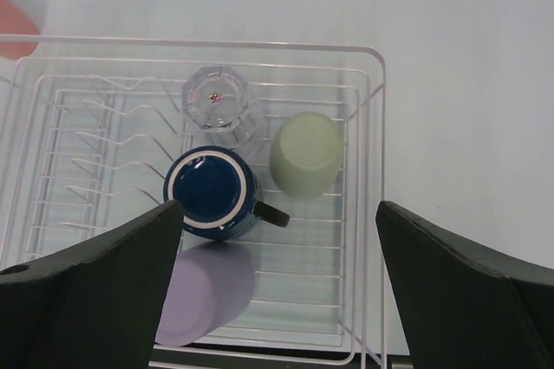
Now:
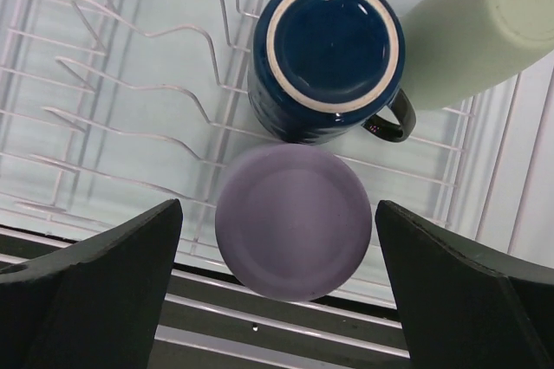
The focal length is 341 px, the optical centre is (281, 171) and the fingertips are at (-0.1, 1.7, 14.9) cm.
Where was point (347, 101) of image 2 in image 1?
[223, 217]
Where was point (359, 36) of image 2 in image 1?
[222, 178]
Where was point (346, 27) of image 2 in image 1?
[214, 174]
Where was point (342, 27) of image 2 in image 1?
[212, 175]
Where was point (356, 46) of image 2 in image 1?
[222, 184]
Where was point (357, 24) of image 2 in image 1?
[220, 171]
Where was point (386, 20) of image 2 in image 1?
[234, 166]
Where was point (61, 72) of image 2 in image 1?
[72, 195]
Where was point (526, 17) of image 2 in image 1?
[305, 154]
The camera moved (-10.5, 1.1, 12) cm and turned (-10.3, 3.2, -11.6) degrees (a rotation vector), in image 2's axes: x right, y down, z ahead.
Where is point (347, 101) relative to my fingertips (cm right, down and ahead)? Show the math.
Same point in image 1: (223, 217)
Lens distortion: small
Corrected for the turn = (223, 217) rotated by (10.3, -3.2, 11.6) degrees = (202, 141)
Shift in x = 202 - 347 = -145 px
Pixels from centre = 202 - 281 = -79 px
Depth = (focal length * move right - pixels from centre * move ahead) / shift = (341 * (-10.5) - (-79) * 12) / (-145) = (-3580.5 - (-948)) / (-145) = -2632.5 / (-145) = 18.2 cm
Right of the camera = (x - centre x) * depth / focal length = (347 - 281) * 18.2 / 341 = 3.5 cm
Down from the camera = (y - centre y) * depth / focal length = (101 - 171) * 18.2 / 341 = -3.7 cm
From the fingertips = (right, down, depth) - fingertips = (3.5, -3.7, 18.2) - (-0.1, 1.7, 14.9) = (3.6, -5.4, 3.3) cm
Would closing now pinch that exact spot? no
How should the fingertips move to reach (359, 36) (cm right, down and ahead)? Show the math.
Same point in image 1: (222, 178)
Lens distortion: small
Corrected for the turn = (222, 178) rotated by (10.3, -3.2, 11.6) degrees = (207, 102)
Shift in x = 207 - 359 = -152 px
Pixels from centre = 207 - 281 = -74 px
Depth = (focal length * move right - pixels from centre * move ahead) / shift = (341 * (-10.5) - (-74) * 12) / (-152) = (-3580.5 - (-888)) / (-152) = -2692.5 / (-152) = 17.7 cm
Right of the camera = (x - centre x) * depth / focal length = (359 - 281) * 17.7 / 341 = 4.0 cm
Down from the camera = (y - centre y) * depth / focal length = (36 - 171) * 17.7 / 341 = -7.0 cm
From the fingertips = (right, down, depth) - fingertips = (4.0, -7.0, 17.7) - (-0.1, 1.7, 14.9) = (4.1, -8.7, 2.8) cm
Would closing now pinch that exact spot? no
